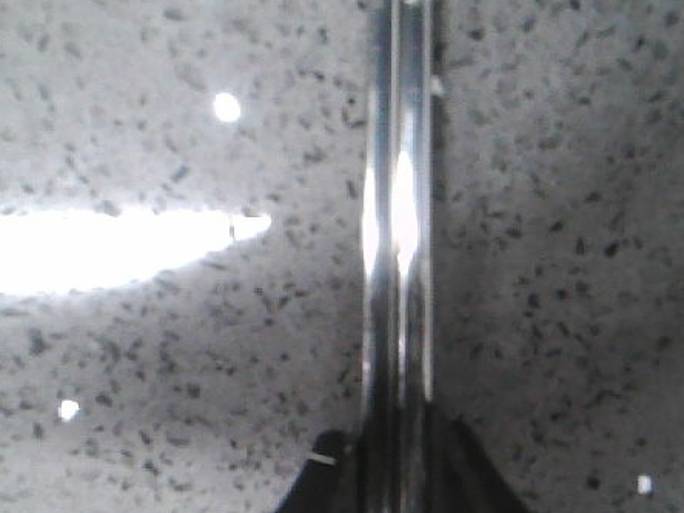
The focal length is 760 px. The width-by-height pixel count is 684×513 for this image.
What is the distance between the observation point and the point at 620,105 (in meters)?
0.109

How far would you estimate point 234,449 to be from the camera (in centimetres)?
12.5

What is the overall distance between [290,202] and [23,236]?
0.040 meters

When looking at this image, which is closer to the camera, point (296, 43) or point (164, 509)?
point (296, 43)

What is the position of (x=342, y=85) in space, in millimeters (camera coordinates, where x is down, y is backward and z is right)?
(-24, -109, 0)

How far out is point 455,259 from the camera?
0.380 ft

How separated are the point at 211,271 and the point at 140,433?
3.0cm

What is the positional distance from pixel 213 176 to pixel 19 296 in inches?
1.39

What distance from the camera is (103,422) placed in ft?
0.408

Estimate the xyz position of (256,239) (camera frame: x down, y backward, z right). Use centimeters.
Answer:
(-0.3, -11.6, -1.3)

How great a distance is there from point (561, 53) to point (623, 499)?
0.246ft

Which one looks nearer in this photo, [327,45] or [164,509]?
[327,45]

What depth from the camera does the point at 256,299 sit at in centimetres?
11.8

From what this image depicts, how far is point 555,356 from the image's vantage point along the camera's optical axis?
120mm

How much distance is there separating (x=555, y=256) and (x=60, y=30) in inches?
3.07

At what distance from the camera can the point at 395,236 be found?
0.114 m

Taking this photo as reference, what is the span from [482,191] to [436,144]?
0.010 meters

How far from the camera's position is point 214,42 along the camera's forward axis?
0.355 feet

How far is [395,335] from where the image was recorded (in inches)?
4.64

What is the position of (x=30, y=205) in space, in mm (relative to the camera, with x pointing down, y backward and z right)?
(-7, -115, -45)
